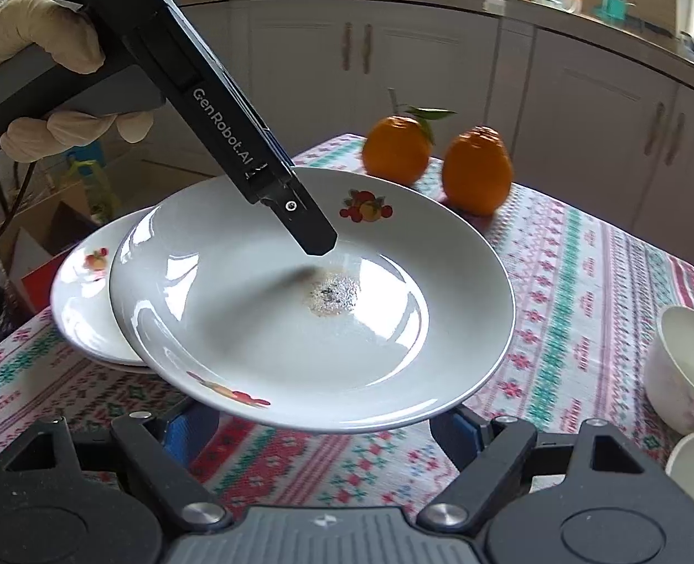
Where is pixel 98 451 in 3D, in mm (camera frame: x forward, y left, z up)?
(78, 58, -39)

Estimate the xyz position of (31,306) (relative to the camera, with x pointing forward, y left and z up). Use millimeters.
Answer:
(642, 622, -41)

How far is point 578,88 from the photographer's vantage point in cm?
79.4

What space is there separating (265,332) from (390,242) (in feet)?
0.272

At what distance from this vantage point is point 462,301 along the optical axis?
0.173m

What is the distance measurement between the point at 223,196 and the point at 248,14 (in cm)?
117.7

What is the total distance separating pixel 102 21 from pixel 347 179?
152 millimetres

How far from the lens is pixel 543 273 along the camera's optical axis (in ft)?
1.168

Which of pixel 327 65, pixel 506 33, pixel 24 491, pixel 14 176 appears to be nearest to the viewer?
pixel 24 491

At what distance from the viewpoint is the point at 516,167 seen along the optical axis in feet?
3.230

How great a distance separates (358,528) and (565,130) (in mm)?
1062

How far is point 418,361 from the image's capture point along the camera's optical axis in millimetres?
155

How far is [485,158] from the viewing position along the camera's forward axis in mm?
383

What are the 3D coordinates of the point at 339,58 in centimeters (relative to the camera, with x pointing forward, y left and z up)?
(103.1, 1.4, 62.2)

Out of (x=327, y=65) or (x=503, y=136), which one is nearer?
(x=503, y=136)

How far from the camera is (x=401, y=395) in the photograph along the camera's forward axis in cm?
13.4

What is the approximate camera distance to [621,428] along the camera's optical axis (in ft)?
0.736

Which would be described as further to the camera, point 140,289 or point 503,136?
point 503,136

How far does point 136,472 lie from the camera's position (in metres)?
0.066

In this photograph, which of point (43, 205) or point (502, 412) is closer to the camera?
point (502, 412)

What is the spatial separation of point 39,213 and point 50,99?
0.926m

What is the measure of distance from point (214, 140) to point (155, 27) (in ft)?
0.176

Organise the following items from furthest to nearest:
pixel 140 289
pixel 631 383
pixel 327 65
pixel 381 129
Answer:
pixel 327 65
pixel 381 129
pixel 631 383
pixel 140 289
